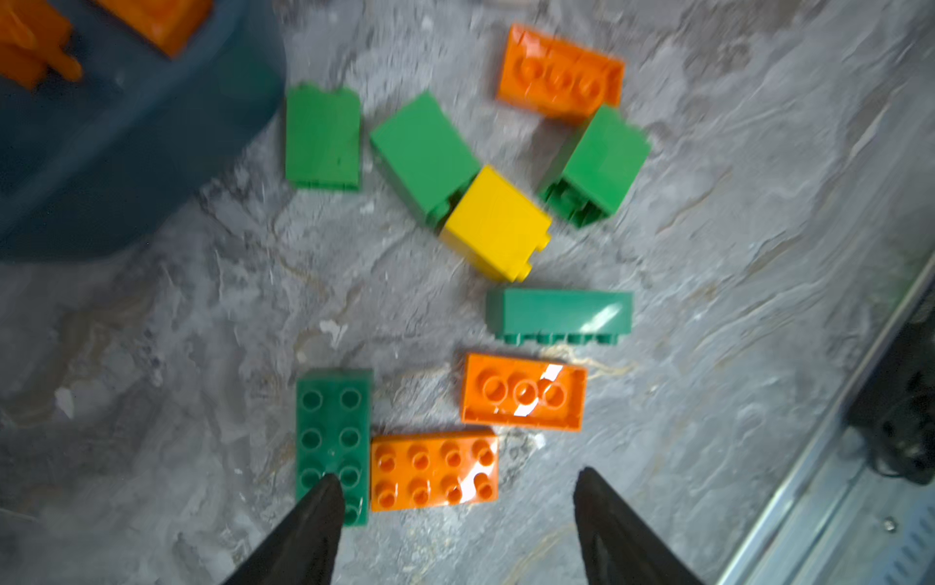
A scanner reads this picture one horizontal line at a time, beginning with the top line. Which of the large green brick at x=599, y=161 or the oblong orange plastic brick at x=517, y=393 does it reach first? the large green brick
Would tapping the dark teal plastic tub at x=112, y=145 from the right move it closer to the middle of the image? no
